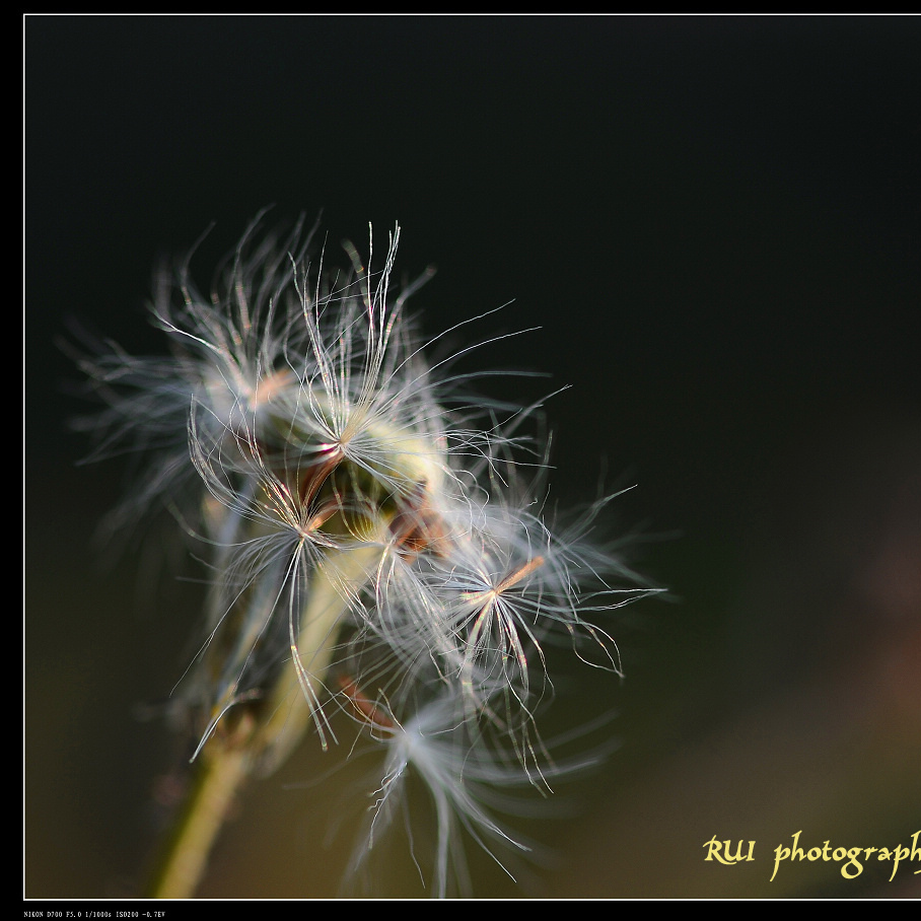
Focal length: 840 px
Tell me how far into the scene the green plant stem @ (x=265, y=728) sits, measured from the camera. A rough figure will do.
3 centimeters
